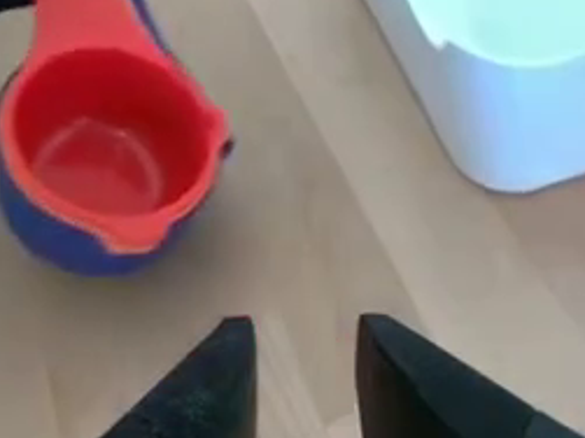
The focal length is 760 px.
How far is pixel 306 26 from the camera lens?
14.49 inches

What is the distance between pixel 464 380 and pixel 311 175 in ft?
0.77

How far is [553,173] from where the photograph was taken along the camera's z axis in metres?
0.29

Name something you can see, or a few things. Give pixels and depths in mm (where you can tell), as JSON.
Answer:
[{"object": "red cup", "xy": [99, 143], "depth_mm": 281}, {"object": "navy cup", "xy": [61, 236]}]

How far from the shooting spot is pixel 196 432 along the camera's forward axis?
6.9 cm

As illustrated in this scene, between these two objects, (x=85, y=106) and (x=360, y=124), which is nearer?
(x=85, y=106)

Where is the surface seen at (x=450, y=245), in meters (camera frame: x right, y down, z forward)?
(0.058, 0.010, 0.289)

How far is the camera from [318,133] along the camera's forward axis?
32.9 cm

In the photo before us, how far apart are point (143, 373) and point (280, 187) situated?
0.10 meters

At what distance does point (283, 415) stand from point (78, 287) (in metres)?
0.10

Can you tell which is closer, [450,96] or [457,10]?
[450,96]

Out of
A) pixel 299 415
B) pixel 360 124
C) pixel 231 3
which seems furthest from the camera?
pixel 231 3

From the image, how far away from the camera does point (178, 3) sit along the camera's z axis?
0.39 metres

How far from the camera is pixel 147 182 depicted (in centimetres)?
28.1

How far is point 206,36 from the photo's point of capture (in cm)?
37.5

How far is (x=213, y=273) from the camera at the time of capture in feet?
0.98

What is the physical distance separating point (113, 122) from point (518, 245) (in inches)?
6.20

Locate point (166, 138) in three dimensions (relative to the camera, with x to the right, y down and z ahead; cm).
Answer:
(-4.7, -3.0, 27.8)
